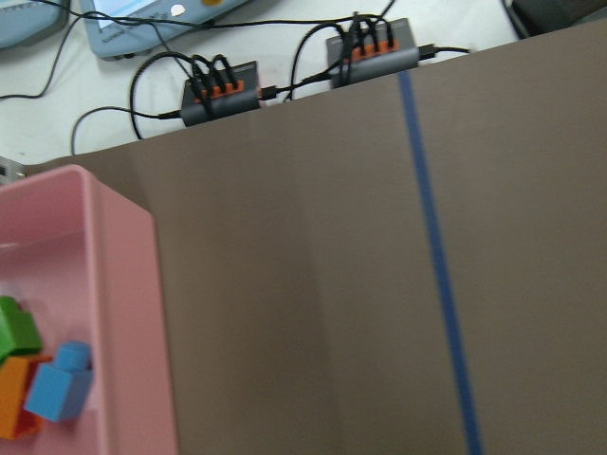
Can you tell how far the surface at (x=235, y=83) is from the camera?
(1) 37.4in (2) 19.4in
2
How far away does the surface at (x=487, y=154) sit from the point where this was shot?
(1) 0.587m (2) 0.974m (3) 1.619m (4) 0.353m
4
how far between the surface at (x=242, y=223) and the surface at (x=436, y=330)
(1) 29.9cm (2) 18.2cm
2
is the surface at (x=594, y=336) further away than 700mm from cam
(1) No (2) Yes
1
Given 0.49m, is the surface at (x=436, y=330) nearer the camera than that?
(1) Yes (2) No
1
